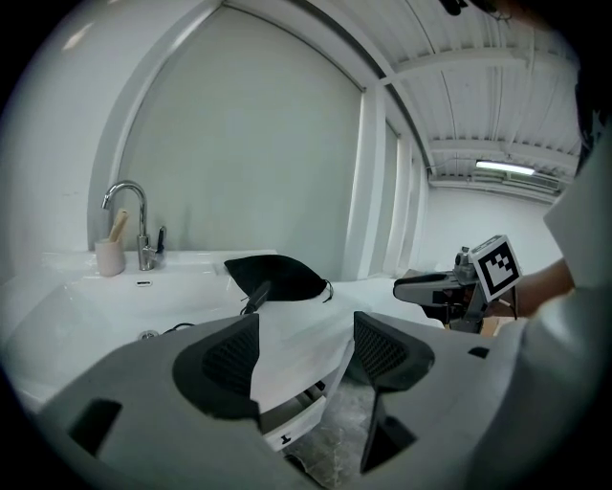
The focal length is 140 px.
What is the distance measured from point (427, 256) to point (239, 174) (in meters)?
4.065

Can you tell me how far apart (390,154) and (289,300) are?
7.401 ft

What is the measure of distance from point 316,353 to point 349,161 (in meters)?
1.373

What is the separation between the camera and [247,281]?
39.9 centimetres

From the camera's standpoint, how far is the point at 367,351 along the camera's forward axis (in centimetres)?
6.9

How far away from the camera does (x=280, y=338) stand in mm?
229

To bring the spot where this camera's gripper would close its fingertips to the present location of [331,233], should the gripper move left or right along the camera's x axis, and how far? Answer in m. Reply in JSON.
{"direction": "right", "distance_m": 0.194}

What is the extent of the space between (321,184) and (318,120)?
50.0 cm

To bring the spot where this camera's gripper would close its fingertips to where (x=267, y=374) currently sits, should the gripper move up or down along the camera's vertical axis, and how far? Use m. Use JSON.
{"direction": "down", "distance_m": 0.123}

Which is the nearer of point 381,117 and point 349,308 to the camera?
point 349,308

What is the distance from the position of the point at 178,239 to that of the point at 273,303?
0.528m

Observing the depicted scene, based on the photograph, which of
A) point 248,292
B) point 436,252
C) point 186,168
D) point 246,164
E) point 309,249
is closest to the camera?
point 248,292

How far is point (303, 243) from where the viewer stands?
974mm

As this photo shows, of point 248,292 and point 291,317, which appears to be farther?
point 248,292

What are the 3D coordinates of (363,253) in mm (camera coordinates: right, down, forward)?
(508, 79, 1218)

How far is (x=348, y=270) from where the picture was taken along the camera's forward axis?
50.68 inches

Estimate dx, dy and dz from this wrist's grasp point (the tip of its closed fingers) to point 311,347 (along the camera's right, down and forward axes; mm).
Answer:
(1, 119, 99)

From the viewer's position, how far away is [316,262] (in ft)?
3.548

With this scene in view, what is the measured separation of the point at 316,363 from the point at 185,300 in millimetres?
411

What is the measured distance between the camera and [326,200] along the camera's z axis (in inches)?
41.22

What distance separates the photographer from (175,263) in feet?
1.283

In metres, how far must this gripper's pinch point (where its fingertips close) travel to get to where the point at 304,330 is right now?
0.184

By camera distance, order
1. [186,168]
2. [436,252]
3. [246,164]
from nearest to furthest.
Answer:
[186,168] < [246,164] < [436,252]

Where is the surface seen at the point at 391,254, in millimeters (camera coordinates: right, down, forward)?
(1220, 143, 1888)

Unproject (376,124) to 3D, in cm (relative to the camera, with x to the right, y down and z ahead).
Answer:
(68.3, -116.2, 108.9)

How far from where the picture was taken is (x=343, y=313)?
31.0 cm
